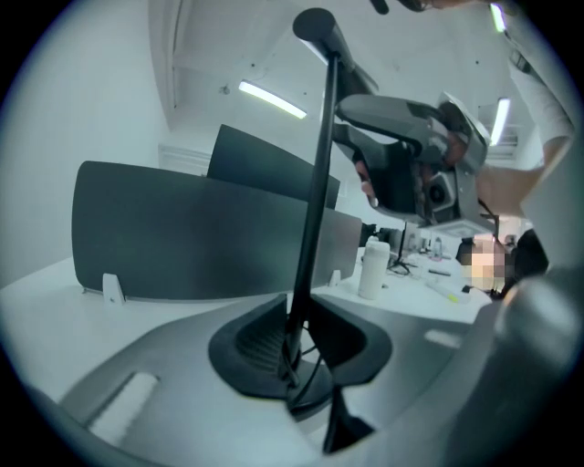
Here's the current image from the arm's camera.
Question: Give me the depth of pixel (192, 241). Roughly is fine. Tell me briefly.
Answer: 9 in or so.

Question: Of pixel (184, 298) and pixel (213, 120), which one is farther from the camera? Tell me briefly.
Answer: My answer is pixel (213, 120).

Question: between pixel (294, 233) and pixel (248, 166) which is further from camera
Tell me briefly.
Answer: Pixel (248, 166), I'd say.

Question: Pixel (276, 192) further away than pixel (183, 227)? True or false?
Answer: True

